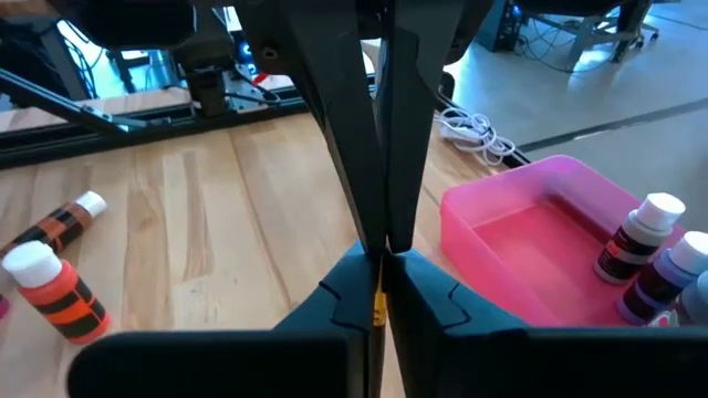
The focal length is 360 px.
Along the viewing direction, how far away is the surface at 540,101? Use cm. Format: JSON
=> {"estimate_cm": 257}
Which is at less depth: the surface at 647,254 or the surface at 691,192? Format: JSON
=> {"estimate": "surface at 647,254"}
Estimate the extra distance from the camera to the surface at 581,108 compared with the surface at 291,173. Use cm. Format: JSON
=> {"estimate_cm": 199}
